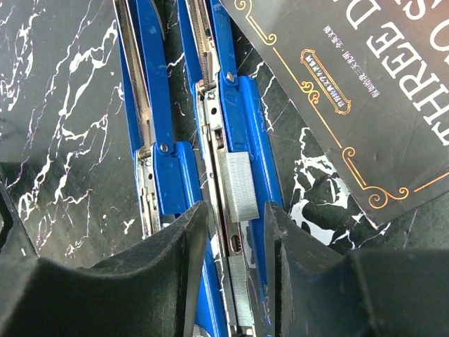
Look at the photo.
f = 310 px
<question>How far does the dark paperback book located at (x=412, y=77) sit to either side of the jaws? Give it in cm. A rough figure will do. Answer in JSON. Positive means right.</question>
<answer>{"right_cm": 8}</answer>
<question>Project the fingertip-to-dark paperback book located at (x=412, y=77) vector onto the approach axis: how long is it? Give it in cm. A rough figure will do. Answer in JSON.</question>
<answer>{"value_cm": 3}</answer>
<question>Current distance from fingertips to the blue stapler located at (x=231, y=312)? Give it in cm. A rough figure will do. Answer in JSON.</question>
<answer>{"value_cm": 5}</answer>
